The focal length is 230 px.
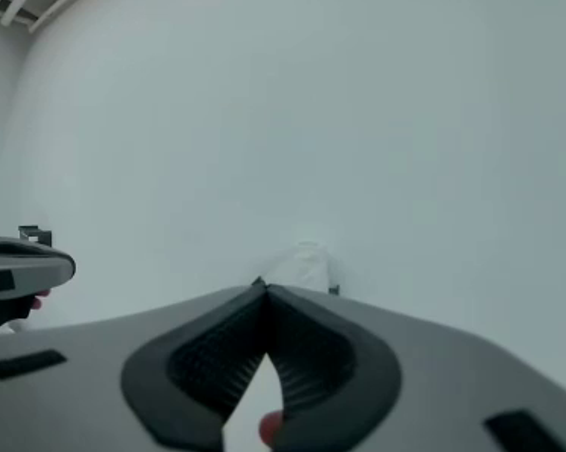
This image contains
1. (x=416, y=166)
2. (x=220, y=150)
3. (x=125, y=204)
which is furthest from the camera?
(x=125, y=204)

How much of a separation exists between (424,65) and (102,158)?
3.106ft

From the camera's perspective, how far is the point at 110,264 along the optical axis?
62.8cm

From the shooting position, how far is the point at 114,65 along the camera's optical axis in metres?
0.57

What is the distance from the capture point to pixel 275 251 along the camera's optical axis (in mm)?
491

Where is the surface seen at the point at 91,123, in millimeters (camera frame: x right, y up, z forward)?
(-699, 339, 615)

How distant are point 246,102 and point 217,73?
0.421ft

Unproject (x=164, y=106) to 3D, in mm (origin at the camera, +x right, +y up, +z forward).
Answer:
(-331, 319, 527)

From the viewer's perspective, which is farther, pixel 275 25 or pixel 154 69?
pixel 154 69

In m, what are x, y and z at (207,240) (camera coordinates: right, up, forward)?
(-0.177, -0.038, 0.529)

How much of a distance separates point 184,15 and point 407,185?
0.80 m

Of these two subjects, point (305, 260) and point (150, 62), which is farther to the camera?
point (150, 62)

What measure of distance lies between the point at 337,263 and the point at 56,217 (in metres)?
1.06

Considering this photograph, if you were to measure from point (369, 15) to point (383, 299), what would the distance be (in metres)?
0.63

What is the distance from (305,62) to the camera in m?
0.43

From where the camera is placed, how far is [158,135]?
53.9cm

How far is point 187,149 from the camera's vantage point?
0.52 meters

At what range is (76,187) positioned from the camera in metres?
0.66

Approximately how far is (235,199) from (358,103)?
1.100ft

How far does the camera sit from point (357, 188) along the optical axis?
1.433ft

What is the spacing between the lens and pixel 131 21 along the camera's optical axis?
54.3cm

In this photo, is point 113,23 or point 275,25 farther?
point 113,23

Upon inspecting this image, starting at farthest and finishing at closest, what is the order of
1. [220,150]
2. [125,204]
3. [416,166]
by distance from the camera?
[125,204]
[220,150]
[416,166]
